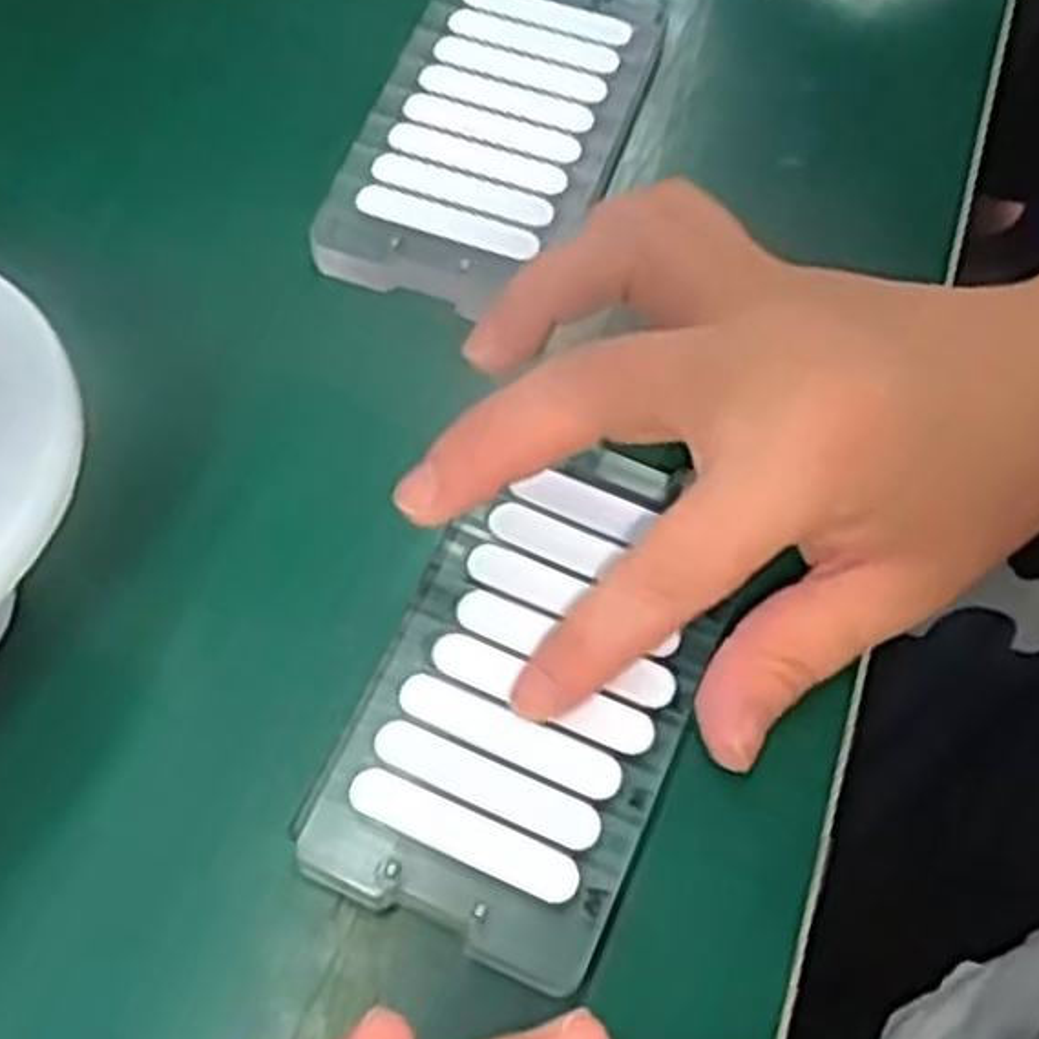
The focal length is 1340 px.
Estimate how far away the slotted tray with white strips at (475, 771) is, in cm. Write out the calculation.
Edges: (648, 465), (428, 918)
Actual size: about 11.1 cm
Apparent size = sqrt((648 - 428)^2 + (918 - 465)^2) = 504 px
Distance from the camera = focal length * actual size / apparent size = 1340 * 11.1 / 504 = 29.5 cm
